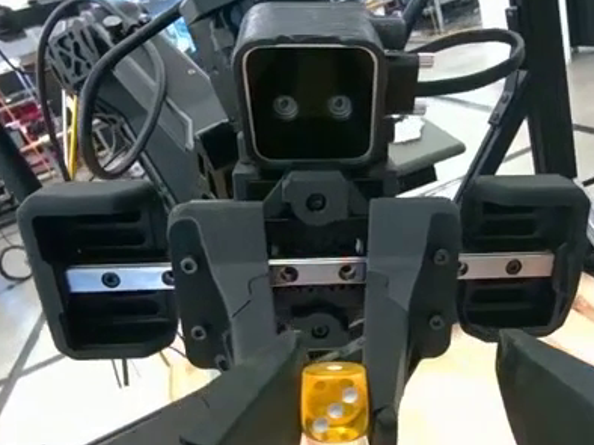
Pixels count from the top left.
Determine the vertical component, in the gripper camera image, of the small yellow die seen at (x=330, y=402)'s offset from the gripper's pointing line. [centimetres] down 0.8
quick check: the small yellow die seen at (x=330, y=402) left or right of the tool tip left
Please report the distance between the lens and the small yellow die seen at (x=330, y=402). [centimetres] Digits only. 10.3
